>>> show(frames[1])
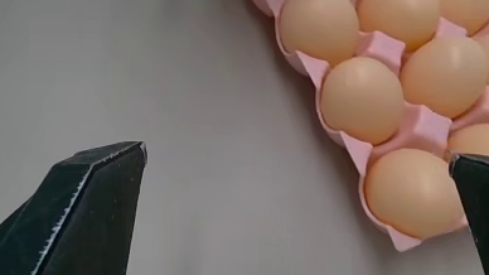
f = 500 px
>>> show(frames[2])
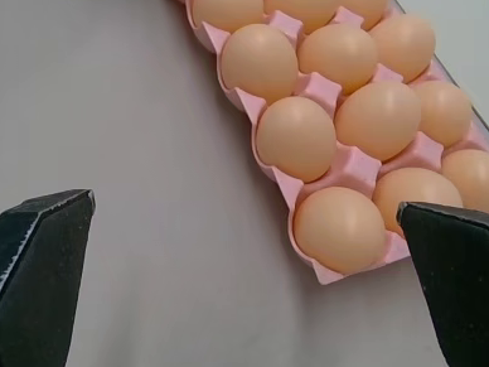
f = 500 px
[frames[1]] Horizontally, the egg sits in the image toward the right.
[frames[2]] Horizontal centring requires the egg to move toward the left.
